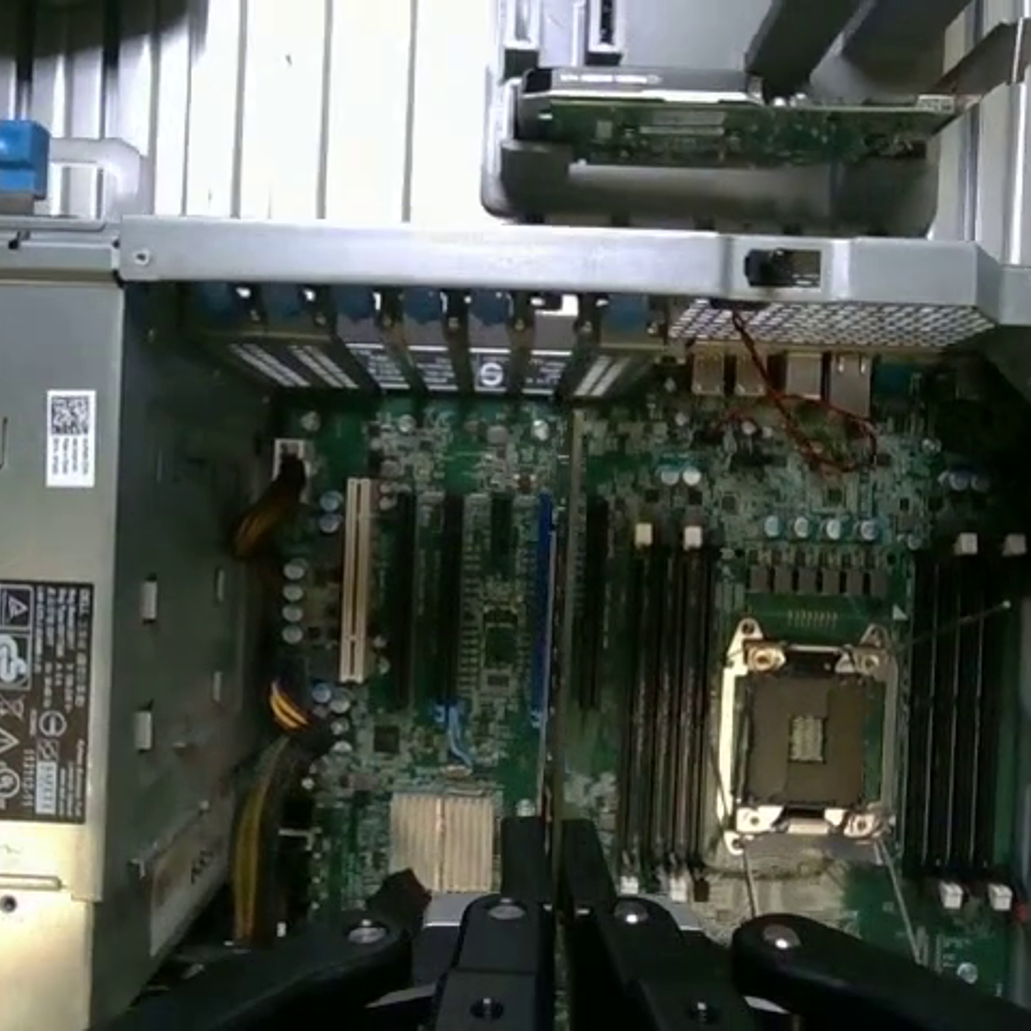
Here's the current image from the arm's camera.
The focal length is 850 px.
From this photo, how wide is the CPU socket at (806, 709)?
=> 7.7 cm
